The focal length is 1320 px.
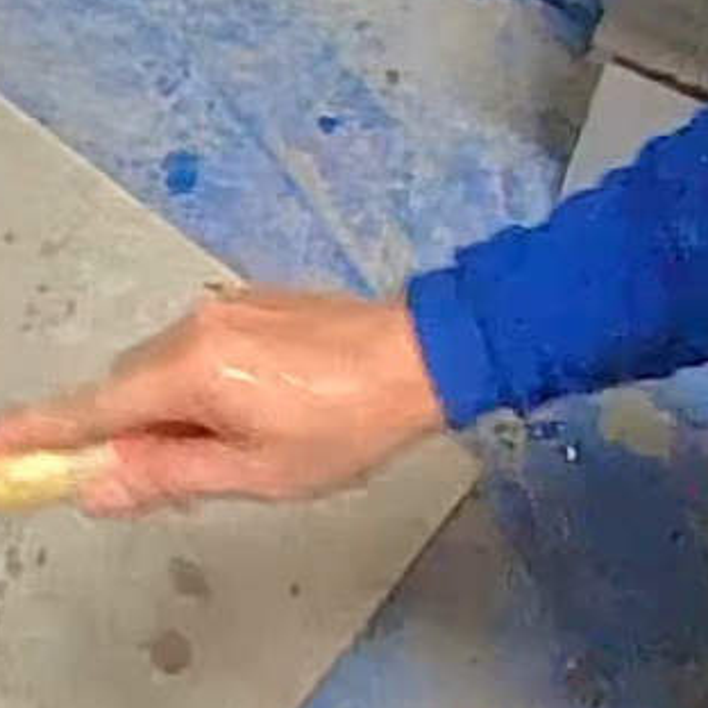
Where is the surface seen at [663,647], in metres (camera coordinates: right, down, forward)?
(0.200, 0.188, 0.859)

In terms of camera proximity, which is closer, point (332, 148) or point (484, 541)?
point (484, 541)

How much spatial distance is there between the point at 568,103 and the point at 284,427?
0.579 metres

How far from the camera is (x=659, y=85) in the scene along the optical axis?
81.1 cm

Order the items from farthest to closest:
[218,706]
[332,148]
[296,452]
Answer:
[332,148], [218,706], [296,452]

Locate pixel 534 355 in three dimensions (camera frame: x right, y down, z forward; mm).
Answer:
(68, 0, 496)

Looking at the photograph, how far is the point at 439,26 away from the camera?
101.2cm

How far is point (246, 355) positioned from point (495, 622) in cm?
44.8

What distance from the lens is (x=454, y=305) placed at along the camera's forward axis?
497 mm

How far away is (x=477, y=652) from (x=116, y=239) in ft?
1.225

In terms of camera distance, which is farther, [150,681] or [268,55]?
[268,55]

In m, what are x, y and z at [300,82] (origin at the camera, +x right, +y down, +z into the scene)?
(-0.041, -0.206, 0.994)

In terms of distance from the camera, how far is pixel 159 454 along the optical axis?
484 mm

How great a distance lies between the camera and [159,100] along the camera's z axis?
1002 mm

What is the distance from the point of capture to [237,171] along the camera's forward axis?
38.28 inches

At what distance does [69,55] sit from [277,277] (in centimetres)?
25.9

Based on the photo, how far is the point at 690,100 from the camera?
0.810 meters

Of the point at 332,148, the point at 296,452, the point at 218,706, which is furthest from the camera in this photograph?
the point at 332,148

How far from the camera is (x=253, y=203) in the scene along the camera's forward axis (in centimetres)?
96.1

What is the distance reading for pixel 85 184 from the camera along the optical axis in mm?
949

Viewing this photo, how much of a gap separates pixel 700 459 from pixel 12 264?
0.490 metres

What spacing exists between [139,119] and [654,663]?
537 millimetres
